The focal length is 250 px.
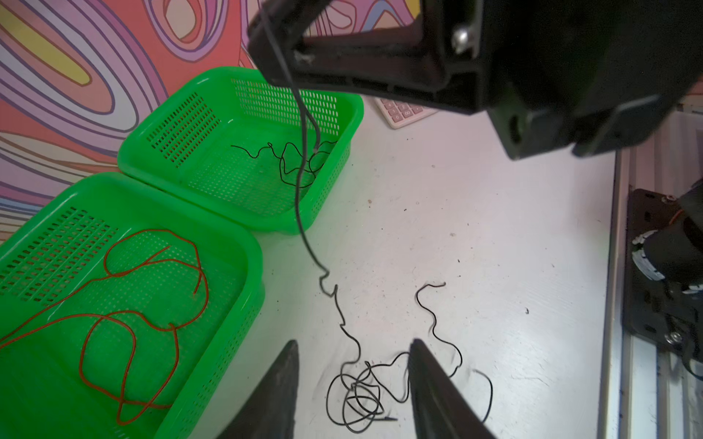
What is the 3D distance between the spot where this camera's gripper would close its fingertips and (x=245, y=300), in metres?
0.20

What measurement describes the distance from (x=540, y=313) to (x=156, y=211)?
0.54m

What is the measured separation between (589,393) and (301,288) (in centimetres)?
34.5

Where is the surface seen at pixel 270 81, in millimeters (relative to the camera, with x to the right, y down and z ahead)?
(-30, -46, 89)

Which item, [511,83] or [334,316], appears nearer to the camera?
[511,83]

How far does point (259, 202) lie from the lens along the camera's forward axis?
0.43 m

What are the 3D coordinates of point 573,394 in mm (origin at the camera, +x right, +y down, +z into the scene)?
(232, 177, 259)

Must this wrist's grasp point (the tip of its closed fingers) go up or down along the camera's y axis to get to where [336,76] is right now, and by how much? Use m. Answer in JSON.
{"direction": "up", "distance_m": 0.097}

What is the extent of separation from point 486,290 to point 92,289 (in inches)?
23.23

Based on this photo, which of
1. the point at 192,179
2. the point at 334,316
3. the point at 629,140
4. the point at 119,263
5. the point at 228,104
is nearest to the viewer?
the point at 629,140

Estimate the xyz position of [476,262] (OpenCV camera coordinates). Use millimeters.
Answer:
(169, 61, 337)

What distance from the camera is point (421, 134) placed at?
46.3 cm

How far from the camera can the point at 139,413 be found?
0.27 metres

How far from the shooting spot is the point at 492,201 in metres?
0.38

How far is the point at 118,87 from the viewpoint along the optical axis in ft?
1.34

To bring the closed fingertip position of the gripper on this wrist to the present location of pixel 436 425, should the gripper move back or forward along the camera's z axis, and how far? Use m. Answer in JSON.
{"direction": "back", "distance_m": 0.034}

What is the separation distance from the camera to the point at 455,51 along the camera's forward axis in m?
0.07

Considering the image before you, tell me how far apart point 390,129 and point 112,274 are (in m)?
0.53

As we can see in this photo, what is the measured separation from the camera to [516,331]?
0.29m

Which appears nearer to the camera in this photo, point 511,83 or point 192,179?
point 511,83

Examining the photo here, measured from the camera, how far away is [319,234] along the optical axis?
1.279 ft

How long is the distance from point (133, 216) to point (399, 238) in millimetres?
455

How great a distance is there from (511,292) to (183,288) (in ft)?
1.51

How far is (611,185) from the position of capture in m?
0.36

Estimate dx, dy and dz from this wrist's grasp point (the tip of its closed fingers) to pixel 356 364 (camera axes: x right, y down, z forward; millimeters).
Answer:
(5, 119, 203)

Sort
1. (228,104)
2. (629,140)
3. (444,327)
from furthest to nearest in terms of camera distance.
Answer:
(228,104)
(444,327)
(629,140)
